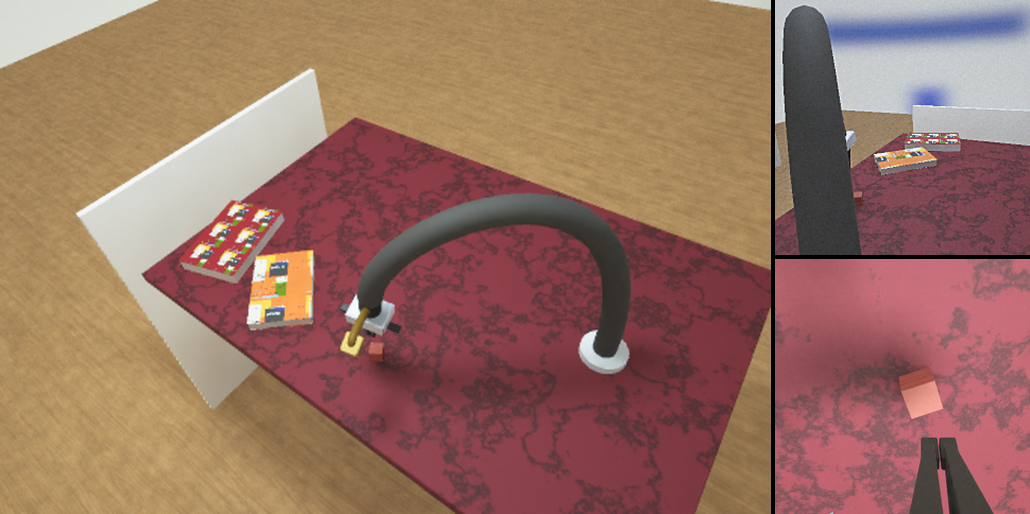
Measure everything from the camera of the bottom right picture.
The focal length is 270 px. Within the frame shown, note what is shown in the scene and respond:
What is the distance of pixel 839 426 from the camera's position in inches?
9.74

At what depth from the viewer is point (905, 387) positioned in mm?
209

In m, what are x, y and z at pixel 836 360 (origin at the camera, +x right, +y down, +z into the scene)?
(-0.053, -0.021, 0.218)

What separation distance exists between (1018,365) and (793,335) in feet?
0.619

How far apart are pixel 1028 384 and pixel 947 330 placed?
0.096m

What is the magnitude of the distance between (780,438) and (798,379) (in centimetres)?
6.4

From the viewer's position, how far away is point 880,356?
0.719 feet

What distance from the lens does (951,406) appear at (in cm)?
24.8

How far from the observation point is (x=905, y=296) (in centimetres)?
19.9

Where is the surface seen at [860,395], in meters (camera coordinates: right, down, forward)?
(-0.036, 0.008, 0.234)

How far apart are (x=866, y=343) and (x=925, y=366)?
53 mm

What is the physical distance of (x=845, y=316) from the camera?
0.663 ft

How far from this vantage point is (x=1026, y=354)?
0.752 ft

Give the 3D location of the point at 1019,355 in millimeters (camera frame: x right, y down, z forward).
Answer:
(102, -27, 229)

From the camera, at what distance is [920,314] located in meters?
0.206

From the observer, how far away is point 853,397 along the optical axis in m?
0.235
